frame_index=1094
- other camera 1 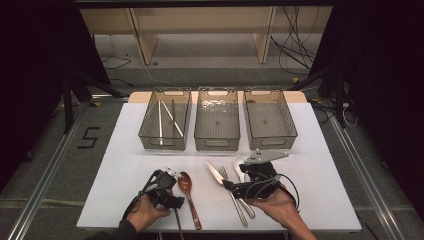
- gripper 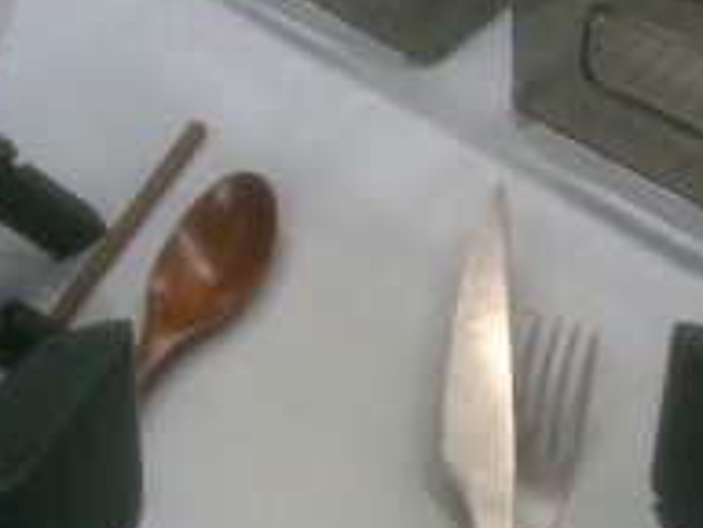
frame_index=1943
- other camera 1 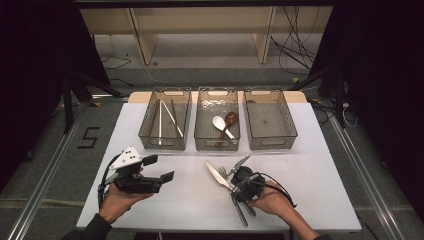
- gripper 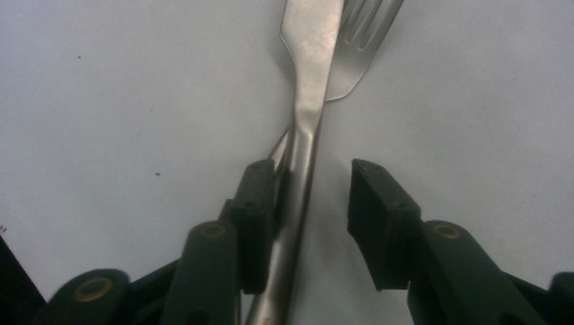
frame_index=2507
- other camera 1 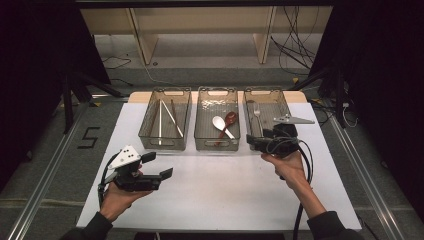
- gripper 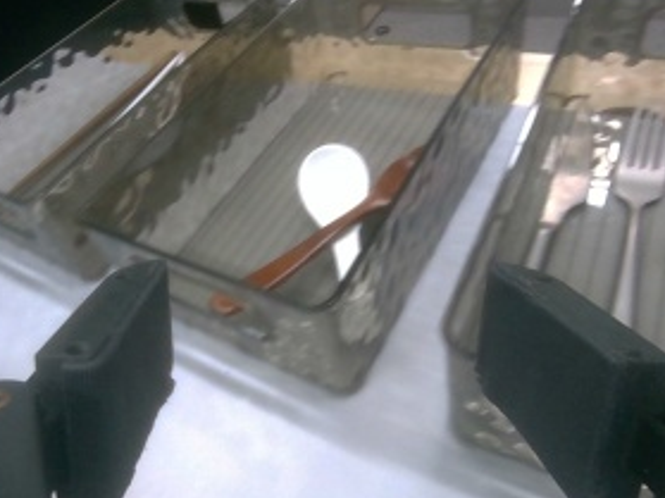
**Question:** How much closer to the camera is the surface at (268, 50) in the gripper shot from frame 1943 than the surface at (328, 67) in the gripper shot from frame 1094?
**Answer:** 23 centimeters

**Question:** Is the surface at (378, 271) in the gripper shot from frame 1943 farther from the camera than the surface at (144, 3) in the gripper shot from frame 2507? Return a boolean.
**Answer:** False

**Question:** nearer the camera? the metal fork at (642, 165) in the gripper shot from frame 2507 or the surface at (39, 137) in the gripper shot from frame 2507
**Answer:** The metal fork at (642, 165) in the gripper shot from frame 2507

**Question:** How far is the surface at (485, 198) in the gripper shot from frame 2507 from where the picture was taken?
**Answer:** 32 centimeters

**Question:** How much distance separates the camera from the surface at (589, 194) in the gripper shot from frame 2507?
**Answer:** 31 centimeters

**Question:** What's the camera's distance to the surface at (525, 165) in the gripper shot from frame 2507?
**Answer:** 26 centimeters

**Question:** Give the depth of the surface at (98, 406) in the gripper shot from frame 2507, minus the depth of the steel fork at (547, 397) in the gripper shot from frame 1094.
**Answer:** -18 centimeters

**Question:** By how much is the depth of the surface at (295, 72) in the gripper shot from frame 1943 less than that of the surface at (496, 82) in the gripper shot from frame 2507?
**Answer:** 21 centimeters

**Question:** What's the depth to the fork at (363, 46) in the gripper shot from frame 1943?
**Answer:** 12 centimeters

